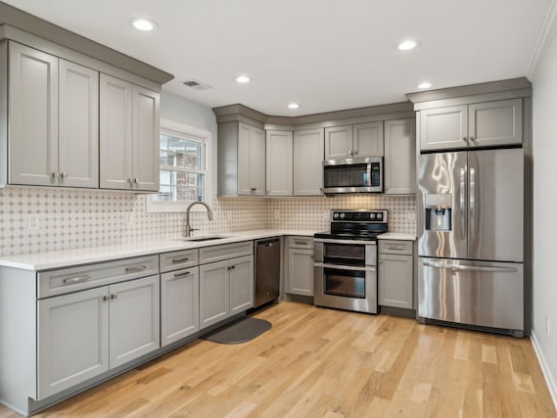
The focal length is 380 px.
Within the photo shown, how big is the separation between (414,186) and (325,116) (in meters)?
1.40

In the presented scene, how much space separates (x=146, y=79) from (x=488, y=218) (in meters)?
3.33

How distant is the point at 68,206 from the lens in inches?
115

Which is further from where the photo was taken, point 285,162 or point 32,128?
point 285,162

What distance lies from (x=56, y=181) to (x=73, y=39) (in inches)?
38.4

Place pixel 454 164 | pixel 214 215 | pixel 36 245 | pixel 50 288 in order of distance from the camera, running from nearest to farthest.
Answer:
1. pixel 50 288
2. pixel 36 245
3. pixel 454 164
4. pixel 214 215

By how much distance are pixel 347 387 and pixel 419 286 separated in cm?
175

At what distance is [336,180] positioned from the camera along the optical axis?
4804 mm

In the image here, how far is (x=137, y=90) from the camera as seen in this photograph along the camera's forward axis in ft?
10.3

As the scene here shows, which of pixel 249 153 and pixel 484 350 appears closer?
pixel 484 350

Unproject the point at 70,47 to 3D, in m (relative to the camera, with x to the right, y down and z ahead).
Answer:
(-1.42, -1.10, 2.60)

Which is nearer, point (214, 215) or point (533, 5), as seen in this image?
point (533, 5)

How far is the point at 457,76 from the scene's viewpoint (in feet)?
11.5

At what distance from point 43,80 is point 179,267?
165 centimetres

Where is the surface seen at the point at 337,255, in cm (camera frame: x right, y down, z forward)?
(68, 53, 447)

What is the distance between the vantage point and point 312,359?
3064mm

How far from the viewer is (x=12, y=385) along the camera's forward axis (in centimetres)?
229

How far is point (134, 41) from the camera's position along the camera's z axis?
273 centimetres

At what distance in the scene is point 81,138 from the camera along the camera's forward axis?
8.90ft

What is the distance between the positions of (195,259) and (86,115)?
1.42 metres

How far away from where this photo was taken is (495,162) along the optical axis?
11.9 ft

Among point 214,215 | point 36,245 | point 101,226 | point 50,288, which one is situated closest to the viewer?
point 50,288

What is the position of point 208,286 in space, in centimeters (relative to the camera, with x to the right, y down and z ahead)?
(-64, 71, 351)
